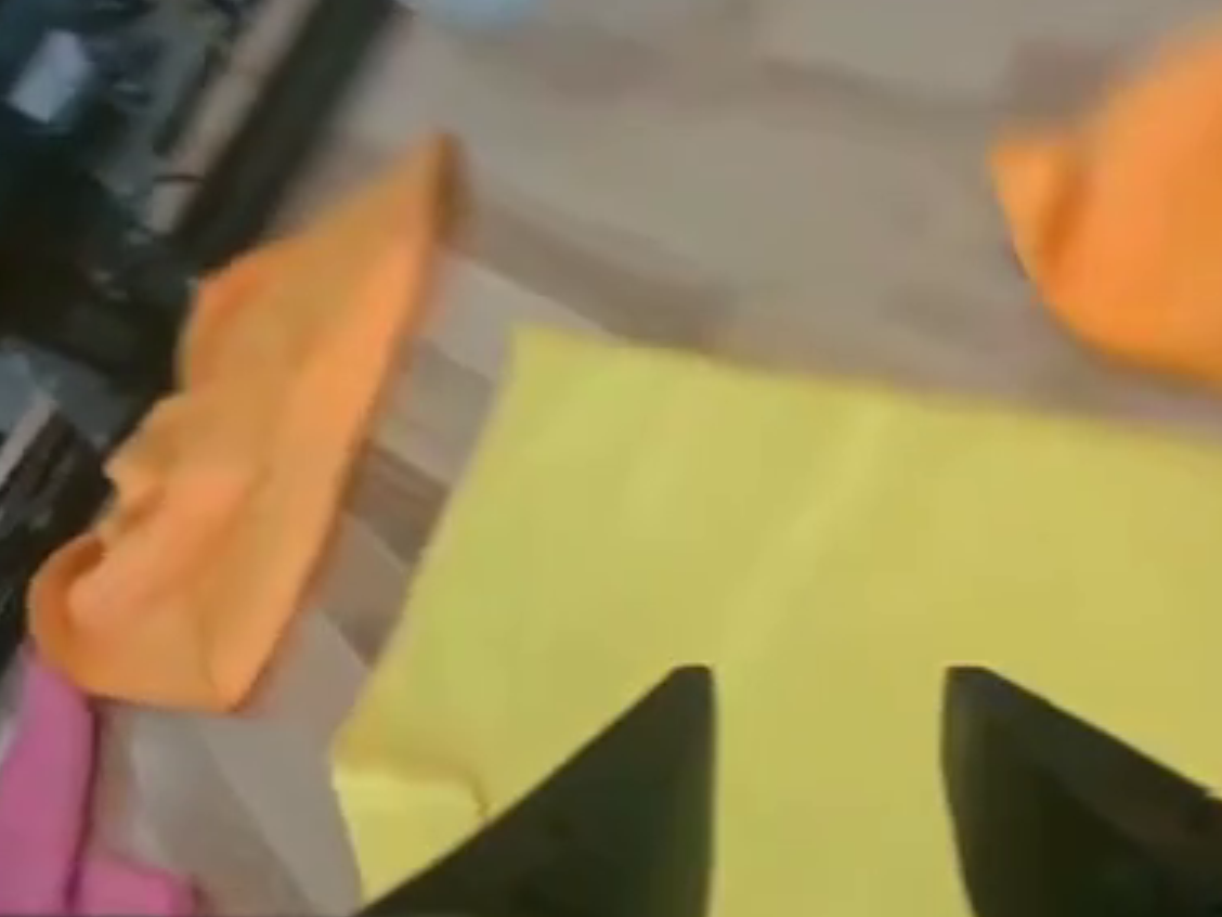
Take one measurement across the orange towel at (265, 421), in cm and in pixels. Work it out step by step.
Physical span ~ 32.7 cm
Opposite edges: (108, 695), (422, 148)
Span in the image = sqrt((422 - 108)**2 + (695 - 148)**2) = 631 px
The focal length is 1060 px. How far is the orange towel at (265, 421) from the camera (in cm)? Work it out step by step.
Distance = focal length * physical span / span in the image = 1060 * 32.7 / 631 = 54.9 cm
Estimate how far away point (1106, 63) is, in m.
0.343
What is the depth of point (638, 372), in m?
0.417
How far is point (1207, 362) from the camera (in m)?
0.286
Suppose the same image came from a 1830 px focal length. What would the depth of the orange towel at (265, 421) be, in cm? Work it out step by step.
Distance = focal length * physical span / span in the image = 1830 * 32.7 / 631 = 94.8 cm
